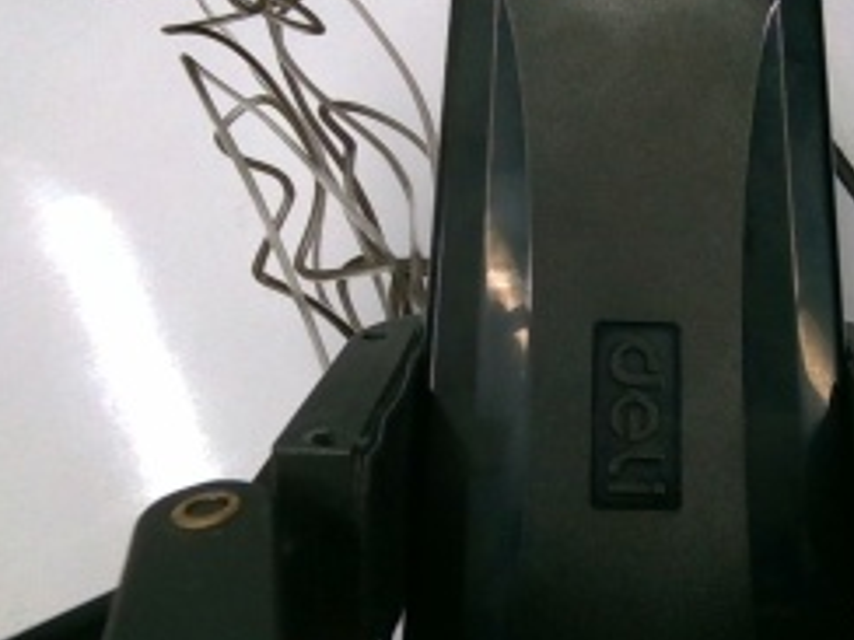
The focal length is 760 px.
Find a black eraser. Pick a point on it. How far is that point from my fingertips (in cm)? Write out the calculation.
Where the fingertips would meet: at (601, 358), depth ≈ 11.2 cm
Black eraser: at (624, 330), depth ≈ 7.9 cm
Ahead = object depth - fingertip depth = 7.9 - 11.2 = -3.3 cm
Right of the fingertips ≈ 0.0 cm
Down from the fingertips ≈ -0.5 cm
Total distance = sqrt(ahead^2 + right^2 + down^2) = sqrt((-3.3)^2 + 0.0^2 + (-0.5)^2) = 3.3 cm
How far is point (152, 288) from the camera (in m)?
0.129
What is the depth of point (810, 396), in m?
0.079
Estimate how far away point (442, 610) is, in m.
0.075
